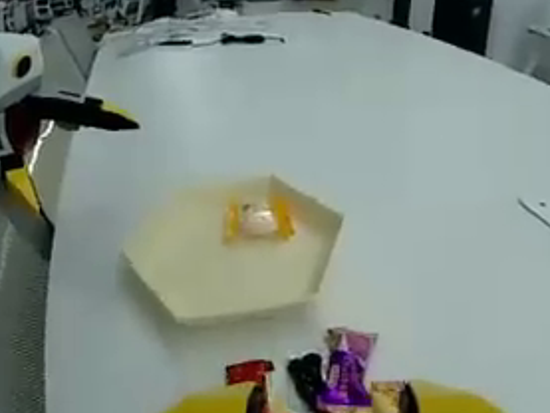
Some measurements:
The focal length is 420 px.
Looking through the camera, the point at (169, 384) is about 11.9 inches away.
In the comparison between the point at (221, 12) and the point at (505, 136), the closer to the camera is the point at (505, 136).
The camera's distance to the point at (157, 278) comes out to 15.6 inches.
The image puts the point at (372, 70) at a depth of 39.0 inches.
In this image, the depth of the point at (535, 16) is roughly 95.2 inches.
